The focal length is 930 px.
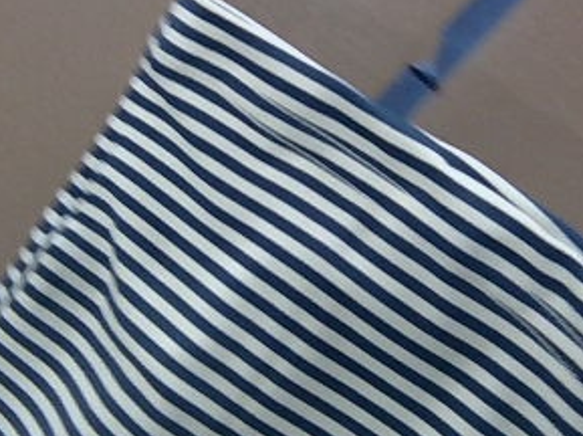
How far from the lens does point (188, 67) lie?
0.249 m

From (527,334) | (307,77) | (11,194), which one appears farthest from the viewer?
(11,194)

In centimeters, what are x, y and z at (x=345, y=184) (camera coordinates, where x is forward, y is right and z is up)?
(23.2, 1.4, 0.8)

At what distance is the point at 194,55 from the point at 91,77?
0.033m

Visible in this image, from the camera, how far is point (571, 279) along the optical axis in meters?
0.214

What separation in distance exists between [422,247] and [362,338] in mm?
26

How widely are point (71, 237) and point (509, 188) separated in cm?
11.5

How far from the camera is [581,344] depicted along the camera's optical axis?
0.699ft

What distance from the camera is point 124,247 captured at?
0.243 metres

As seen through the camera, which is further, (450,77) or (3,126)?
(3,126)

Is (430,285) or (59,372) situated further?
(59,372)

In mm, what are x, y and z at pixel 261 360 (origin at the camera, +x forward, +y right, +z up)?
(229, -7, -35)

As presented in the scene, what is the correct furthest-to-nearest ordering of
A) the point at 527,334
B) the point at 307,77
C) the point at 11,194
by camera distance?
the point at 11,194 → the point at 307,77 → the point at 527,334

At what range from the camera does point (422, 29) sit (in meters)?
0.243

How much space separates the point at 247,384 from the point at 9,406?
6.8cm

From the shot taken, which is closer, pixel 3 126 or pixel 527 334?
pixel 527 334

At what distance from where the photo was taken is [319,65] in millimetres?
247

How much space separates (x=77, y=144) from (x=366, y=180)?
83 millimetres

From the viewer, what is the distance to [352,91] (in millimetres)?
235

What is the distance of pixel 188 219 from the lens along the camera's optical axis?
24.0 cm

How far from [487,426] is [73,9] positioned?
15.9 cm

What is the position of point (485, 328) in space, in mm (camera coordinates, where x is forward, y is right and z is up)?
(221, 46, -26)

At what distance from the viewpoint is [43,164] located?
0.260 meters
